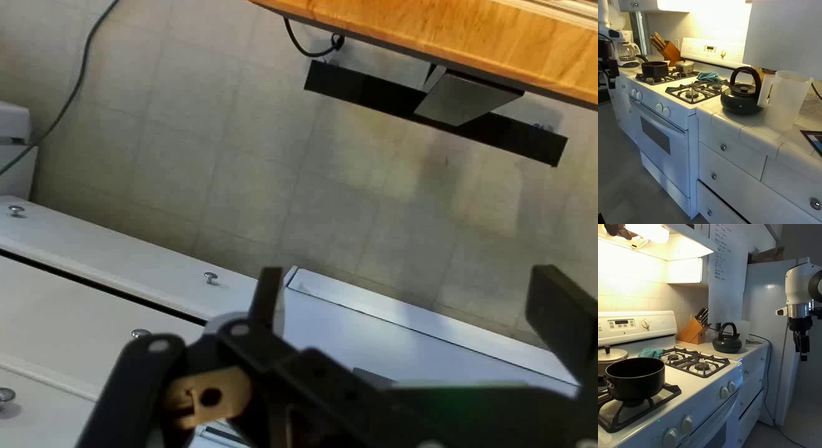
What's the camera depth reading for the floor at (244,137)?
1.23 m.

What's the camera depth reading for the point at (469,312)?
1.20 m.

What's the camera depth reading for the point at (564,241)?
1.14 m.

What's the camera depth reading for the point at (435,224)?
1.18 m.

